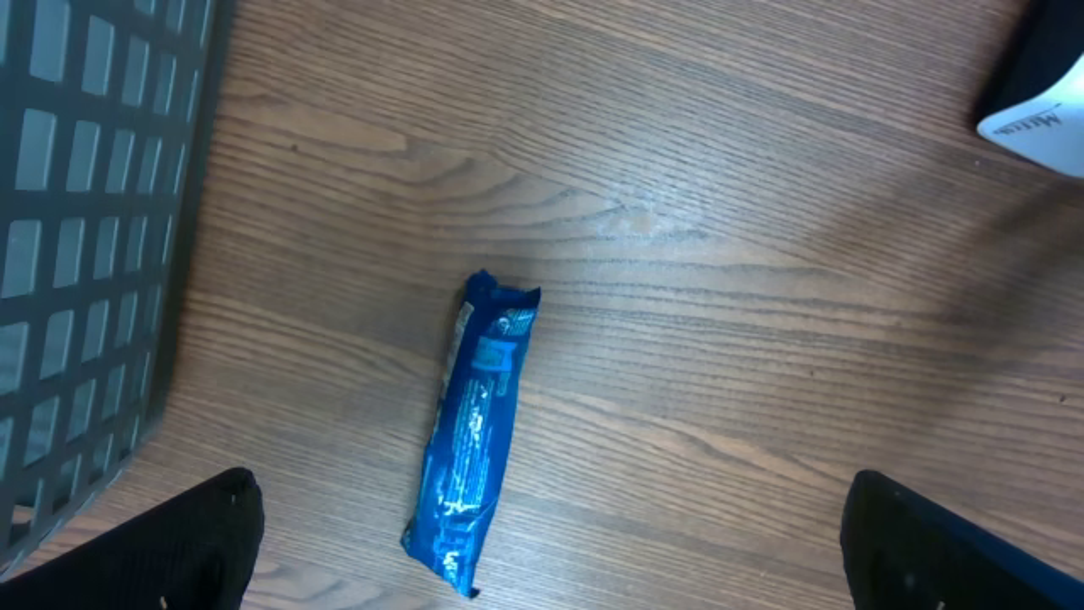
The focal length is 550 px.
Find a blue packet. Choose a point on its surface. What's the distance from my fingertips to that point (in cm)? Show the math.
Where the fingertips would meet: pixel (538, 500), depth ≈ 9.5 cm
Blue packet: pixel (468, 448), depth ≈ 30.8 cm
Forward = object depth − fingertip depth = 30.8 − 9.5 = 21.3 cm
Right of the fingertips ≈ -4.1 cm
Down from the fingertips ≈ 4.6 cm
Distance = √(forward² + right² + down²) = √(21.3² + (-4.1)² + 4.6²) = 22.2 cm
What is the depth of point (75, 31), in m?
0.185
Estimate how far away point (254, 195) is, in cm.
32.1
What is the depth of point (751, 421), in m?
0.355
